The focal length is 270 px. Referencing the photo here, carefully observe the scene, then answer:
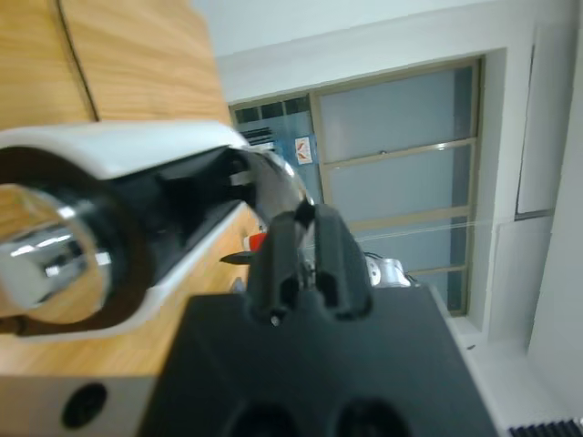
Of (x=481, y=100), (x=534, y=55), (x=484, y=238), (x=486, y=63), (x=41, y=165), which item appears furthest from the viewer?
(x=484, y=238)

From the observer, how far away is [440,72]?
6.677 ft

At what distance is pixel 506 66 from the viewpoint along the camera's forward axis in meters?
1.749

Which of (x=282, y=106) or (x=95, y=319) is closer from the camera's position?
(x=95, y=319)

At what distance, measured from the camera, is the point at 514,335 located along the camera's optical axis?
2.609 metres

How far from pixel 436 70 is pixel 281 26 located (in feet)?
3.894

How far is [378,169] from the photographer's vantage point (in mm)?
2353

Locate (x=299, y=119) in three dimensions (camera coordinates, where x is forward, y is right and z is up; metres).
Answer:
(2.254, 0.012, 0.970)

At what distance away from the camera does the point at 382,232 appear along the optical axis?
2.583 m

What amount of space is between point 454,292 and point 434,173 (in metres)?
1.295

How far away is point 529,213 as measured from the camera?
211.5cm

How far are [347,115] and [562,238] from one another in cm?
188.4

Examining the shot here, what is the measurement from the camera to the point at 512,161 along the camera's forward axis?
78.03 inches

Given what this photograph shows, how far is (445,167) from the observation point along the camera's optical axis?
7.567ft

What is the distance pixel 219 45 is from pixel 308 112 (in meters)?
0.788

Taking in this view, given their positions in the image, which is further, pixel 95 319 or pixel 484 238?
pixel 484 238

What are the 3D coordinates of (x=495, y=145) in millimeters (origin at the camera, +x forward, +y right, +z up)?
(2001, 1468, 676)

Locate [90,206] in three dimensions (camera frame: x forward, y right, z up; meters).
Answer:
(0.104, -0.080, 0.012)

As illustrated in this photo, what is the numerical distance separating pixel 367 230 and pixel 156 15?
2.309 metres

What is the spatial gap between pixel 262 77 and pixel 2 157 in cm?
219.7

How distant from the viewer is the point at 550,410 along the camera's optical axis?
2064 mm

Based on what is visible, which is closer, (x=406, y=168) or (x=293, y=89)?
(x=293, y=89)

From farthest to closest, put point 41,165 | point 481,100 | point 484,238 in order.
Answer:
point 484,238
point 481,100
point 41,165
